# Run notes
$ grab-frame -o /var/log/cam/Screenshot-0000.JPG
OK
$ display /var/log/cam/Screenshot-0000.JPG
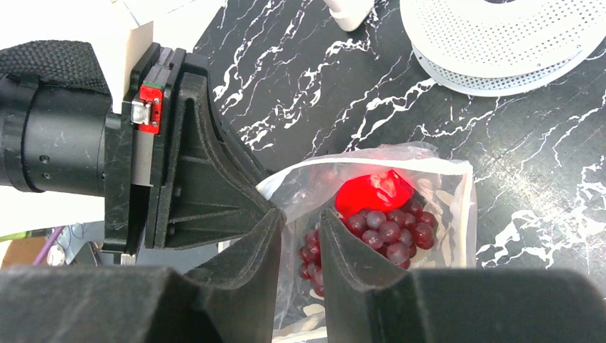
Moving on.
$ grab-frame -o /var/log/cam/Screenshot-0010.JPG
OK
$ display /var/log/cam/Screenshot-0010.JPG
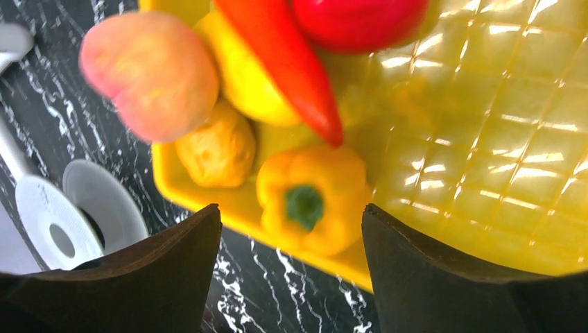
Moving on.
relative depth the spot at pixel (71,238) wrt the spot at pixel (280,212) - 20.5 centimetres.
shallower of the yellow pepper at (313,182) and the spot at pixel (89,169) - The yellow pepper at (313,182).
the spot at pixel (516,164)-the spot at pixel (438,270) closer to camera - The spot at pixel (438,270).
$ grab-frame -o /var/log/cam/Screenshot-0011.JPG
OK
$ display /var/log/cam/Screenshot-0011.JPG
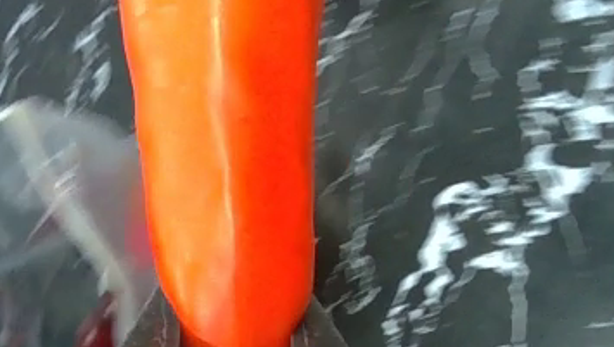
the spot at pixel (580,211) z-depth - 36.3 centimetres.
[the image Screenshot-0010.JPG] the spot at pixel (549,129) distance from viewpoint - 17.9 centimetres.
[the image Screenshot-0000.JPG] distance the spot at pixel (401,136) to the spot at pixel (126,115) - 33.6 centimetres.
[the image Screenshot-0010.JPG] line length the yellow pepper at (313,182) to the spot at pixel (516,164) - 13.4 centimetres.
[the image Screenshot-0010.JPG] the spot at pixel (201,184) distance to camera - 26.0 centimetres.
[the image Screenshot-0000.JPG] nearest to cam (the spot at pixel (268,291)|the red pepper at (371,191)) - The spot at pixel (268,291).
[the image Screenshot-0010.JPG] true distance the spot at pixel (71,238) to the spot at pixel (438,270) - 47.1 centimetres.
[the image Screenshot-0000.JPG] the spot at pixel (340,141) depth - 43.3 centimetres.
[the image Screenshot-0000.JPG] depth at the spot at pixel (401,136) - 39.3 centimetres.
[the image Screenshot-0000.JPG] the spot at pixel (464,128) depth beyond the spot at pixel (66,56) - 23.8 centimetres.
